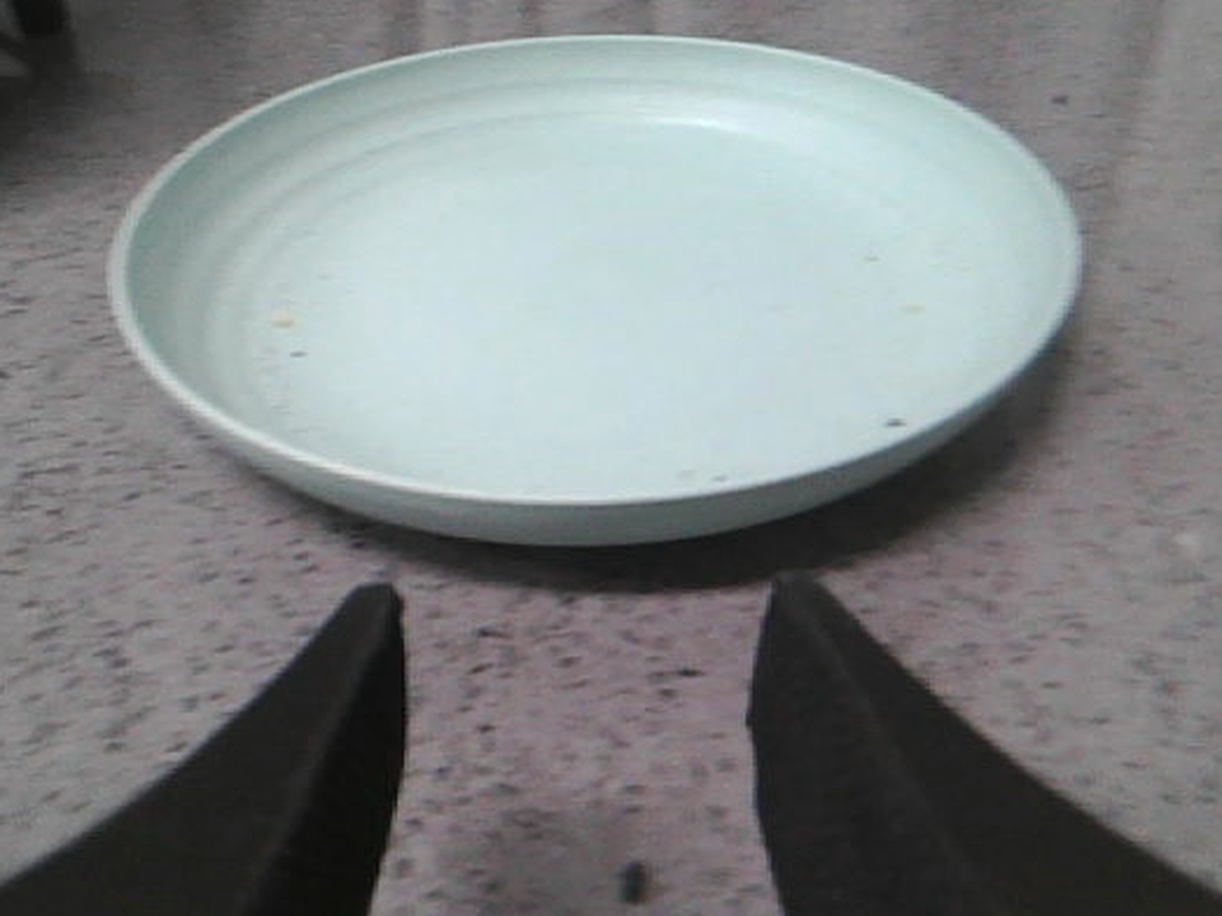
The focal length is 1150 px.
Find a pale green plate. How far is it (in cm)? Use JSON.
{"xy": [554, 288], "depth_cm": 26.5}
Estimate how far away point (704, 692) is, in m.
0.175
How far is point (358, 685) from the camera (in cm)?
9.0
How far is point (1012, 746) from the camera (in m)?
0.167
